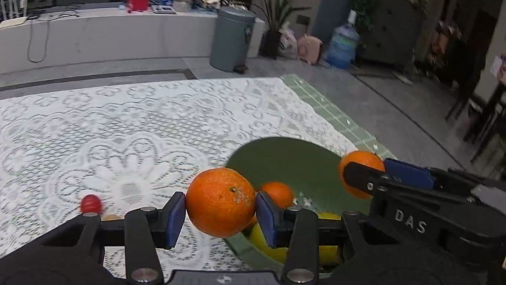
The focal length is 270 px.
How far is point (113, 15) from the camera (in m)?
1.420
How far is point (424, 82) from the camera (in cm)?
309.5
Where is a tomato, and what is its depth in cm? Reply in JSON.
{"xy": [91, 203], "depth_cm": 27.6}
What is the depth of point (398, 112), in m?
1.855
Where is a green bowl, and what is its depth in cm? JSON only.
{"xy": [296, 163], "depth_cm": 36.2}
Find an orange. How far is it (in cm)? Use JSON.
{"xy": [221, 198], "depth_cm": 13.5}
